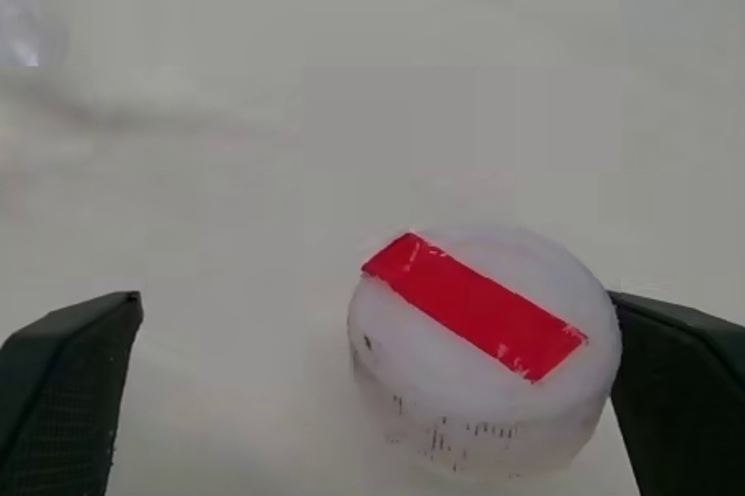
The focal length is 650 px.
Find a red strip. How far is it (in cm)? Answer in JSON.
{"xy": [466, 301], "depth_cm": 8.4}
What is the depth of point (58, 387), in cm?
7.0
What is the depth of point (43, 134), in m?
0.167
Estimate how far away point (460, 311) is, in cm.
8.3
